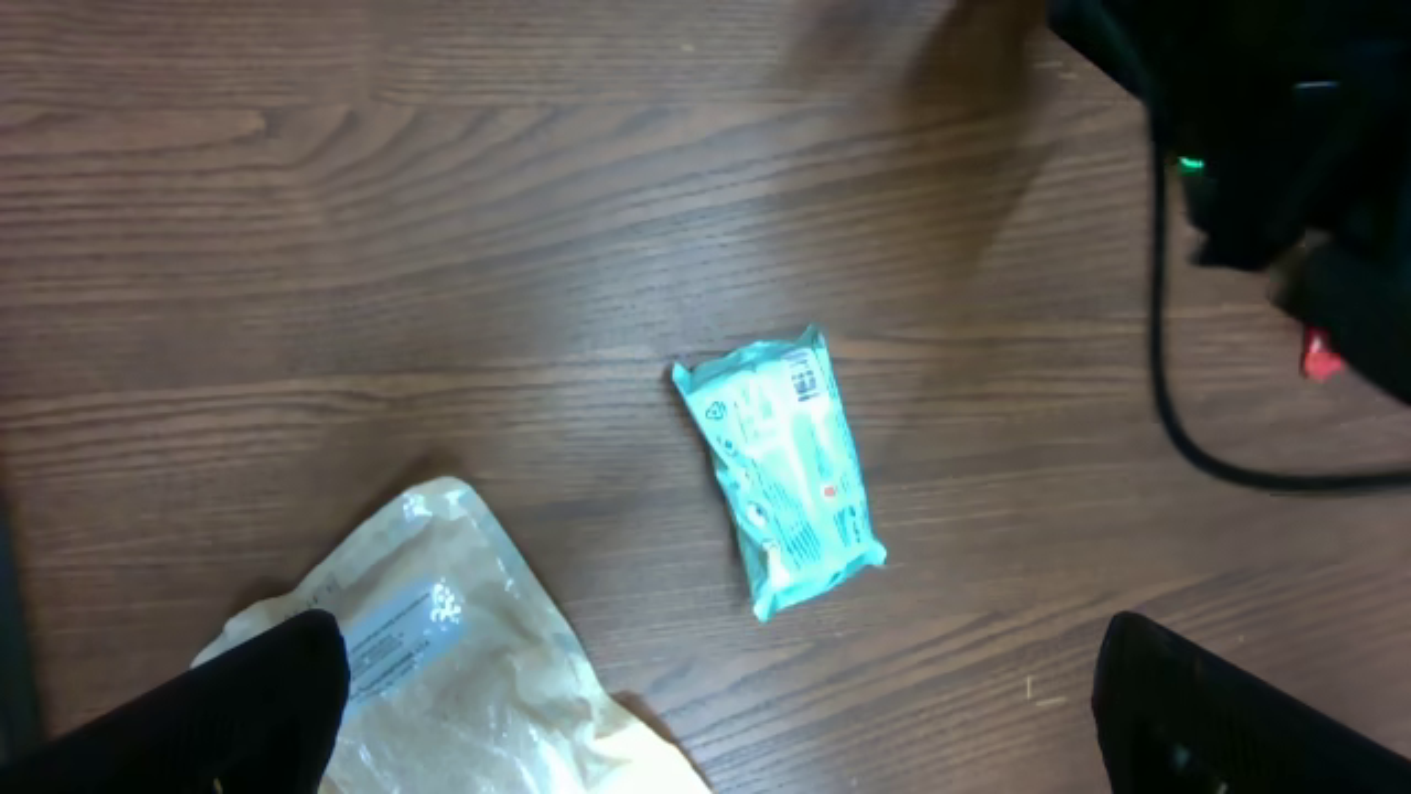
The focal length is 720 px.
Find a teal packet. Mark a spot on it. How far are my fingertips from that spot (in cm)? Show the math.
Where the fingertips would meet: at (703, 652), depth ≈ 9.5 cm
Teal packet: at (761, 393), depth ≈ 34.5 cm
Ahead = object depth − fingertip depth = 34.5 − 9.5 = 25.0 cm
Right of the fingertips ≈ 2.6 cm
Down from the fingertips ≈ -3.6 cm
Total distance = √(ahead² + right² + down²) = √(25.0² + 2.6² + (-3.6)²) = 25.4 cm
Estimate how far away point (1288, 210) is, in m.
0.212
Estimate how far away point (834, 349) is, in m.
0.379
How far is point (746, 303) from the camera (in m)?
0.369
